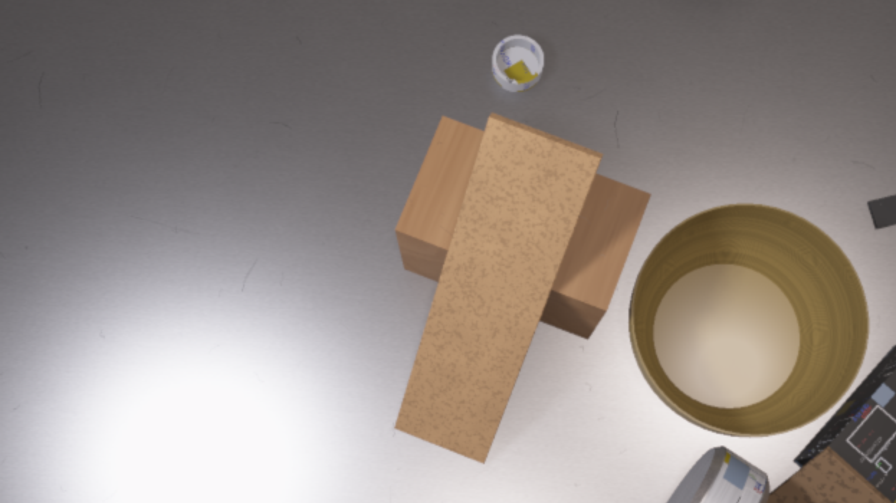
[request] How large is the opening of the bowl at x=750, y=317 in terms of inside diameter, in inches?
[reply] 5 in
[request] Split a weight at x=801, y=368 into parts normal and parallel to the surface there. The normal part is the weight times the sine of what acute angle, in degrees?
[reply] 41 deg
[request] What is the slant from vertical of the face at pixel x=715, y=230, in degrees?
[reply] 20 deg
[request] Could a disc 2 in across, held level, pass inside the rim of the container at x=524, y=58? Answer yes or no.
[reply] no
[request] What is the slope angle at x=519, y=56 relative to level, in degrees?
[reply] 1 deg
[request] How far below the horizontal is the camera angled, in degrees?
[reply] 76 deg
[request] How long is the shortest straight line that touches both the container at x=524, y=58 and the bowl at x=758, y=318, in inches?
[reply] 5 in
